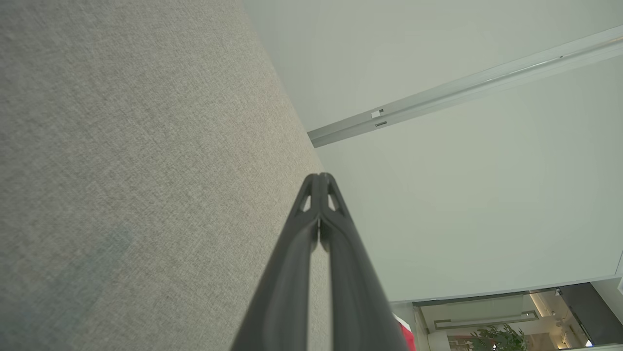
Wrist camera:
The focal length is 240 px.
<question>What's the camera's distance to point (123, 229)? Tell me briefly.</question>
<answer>The estimated depth of point (123, 229) from the camera is 0.127m.</answer>
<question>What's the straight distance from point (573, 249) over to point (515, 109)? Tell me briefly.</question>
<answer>The distance of point (573, 249) from point (515, 109) is about 0.618m.</answer>
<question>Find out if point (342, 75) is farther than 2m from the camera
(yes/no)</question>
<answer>No.</answer>
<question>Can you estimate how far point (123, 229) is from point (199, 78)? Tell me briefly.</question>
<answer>The 3D distance between point (199, 78) and point (123, 229) comes to 0.138m.</answer>
